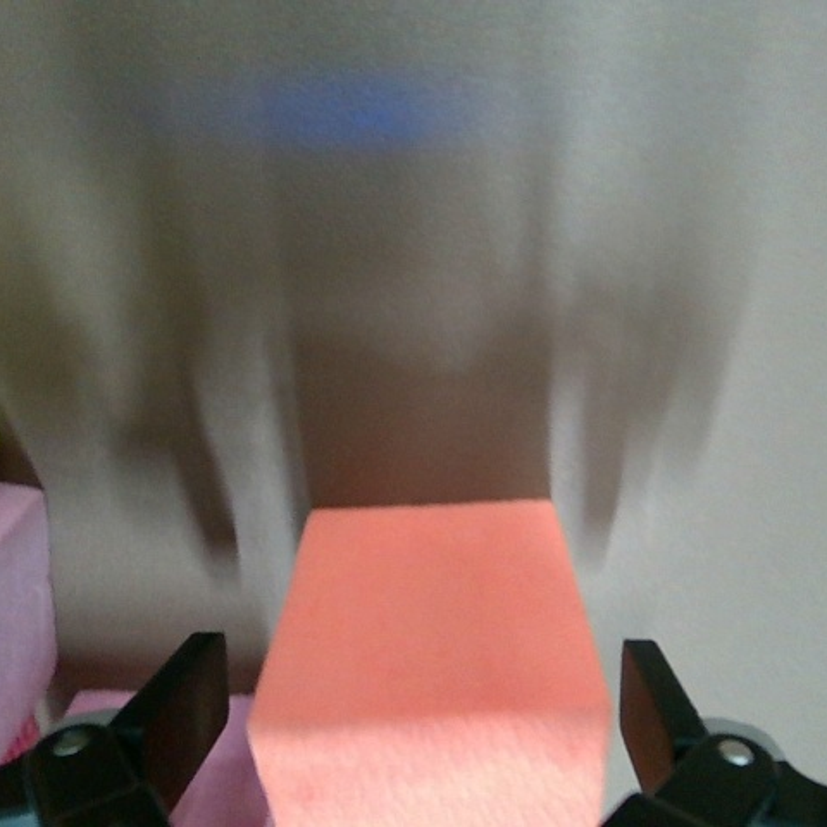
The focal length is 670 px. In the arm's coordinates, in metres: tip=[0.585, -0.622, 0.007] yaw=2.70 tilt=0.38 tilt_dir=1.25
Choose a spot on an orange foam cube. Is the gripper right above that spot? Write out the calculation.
Orange foam cube: at (428, 664)
Going straight down, the gripper lands at: (425, 628)
Error right in the image ≈ 0.003 m
Error up in the image ≈ 0.040 m, ignoring height (the point only appears below the landing spot because of the viewpoint)
Image right, in the arm's axes = (cos(yaw), sin(yaw)) = (cos(2.70), sin(2.70)) = (-0.904, 0.427)
Image up, in the arm's axes = (-sin(yaw), cos(yaw)) = (-0.427, -0.904)
Move = error right * image right + error up * image up = 0.003 * (-0.904, 0.427) + 0.040 * (-0.427, -0.904) = (-0.020, -0.035) m
Target = tip + move = (0.585, -0.622) + (-0.020, -0.035) = (0.565, -0.657) m
Distance to move = sqrt((-0.020)^2 + (-0.035)^2) = 0.040 m
Lined up (within 0.02 m)? 0.040 >= 0.02, so no
